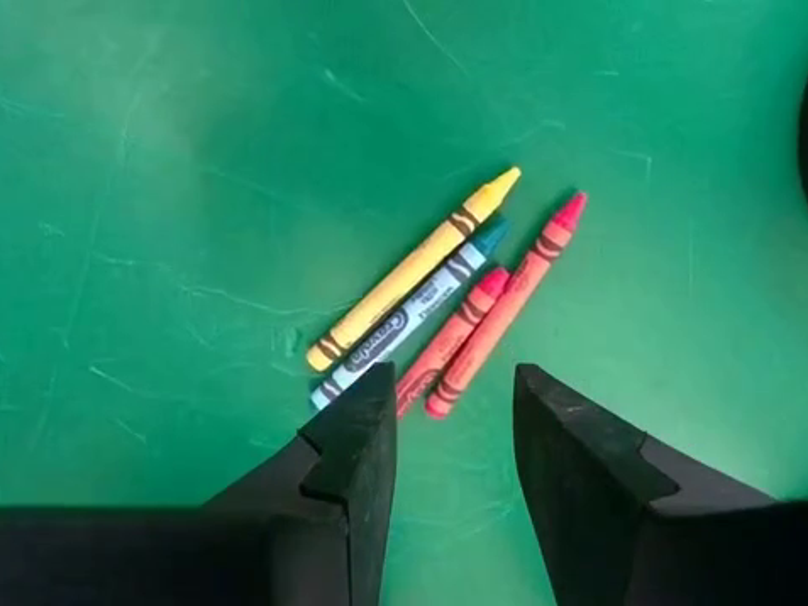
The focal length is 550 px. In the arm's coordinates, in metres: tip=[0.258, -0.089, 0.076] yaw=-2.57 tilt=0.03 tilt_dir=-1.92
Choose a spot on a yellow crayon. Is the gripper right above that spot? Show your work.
Yellow crayon: at (481, 203)
Where the gripper would land: (437, 275)
Error right in the picture ≈ 0.014 m
Error up in the picture ≈ 0.024 m
Picture right, in the arm's axes = (cos(yaw), sin(yaw)) = (cos(-2.57), sin(-2.57)) = (-0.841, -0.541)
Picture up, in the arm's axes = (-sin(yaw), cos(yaw)) = (0.541, -0.841)
Move = error right * picture right + error up * picture up = 0.014 * (-0.841, -0.541) + 0.024 * (0.541, -0.841) = (0.001, -0.028) m
Target = tip + move = (0.258, -0.089) + (0.001, -0.028) = (0.259, -0.117) m
Length of the move = sqrt(0.001^2 + (-0.028)^2) = 0.028 m
Lined up (within 0.02 m)? 0.028 >= 0.02, so no
